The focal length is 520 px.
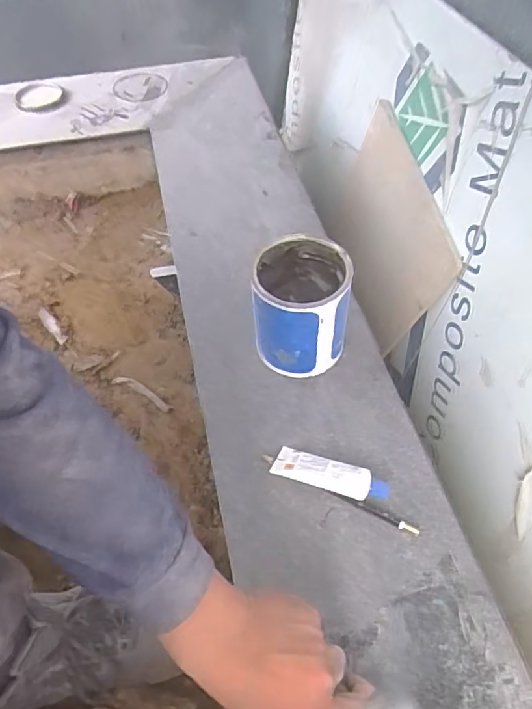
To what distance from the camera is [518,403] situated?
0.65m

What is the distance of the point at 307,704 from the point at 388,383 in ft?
1.06

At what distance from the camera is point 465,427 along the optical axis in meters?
0.78

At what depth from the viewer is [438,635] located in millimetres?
430

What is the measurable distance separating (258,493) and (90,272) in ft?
1.91

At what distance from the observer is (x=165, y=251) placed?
3.088ft

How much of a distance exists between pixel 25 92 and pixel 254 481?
87.8 cm

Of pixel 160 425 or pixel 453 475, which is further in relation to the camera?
pixel 453 475

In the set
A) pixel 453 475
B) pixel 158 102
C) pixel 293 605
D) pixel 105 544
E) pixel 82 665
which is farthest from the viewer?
pixel 158 102

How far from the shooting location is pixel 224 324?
0.62 m

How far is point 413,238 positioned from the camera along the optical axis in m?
0.85

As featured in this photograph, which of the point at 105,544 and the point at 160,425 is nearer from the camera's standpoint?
the point at 105,544

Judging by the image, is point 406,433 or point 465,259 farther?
point 465,259

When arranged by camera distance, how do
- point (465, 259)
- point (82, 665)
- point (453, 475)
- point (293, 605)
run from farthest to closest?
point (453, 475) > point (465, 259) > point (82, 665) > point (293, 605)

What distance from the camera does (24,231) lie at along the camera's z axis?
99.4 cm

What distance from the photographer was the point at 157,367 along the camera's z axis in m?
0.77

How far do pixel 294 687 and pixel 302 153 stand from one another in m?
1.10

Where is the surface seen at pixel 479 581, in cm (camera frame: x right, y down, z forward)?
(18.7, 19.9, 45.2)

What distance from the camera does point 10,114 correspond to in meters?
0.95

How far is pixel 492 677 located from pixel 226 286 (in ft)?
1.60

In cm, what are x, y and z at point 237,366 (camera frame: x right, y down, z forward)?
(-3.2, 1.4, 58.8)

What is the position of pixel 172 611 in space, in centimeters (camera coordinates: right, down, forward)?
(-5.7, 15.7, 31.7)

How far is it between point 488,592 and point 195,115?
2.863 feet
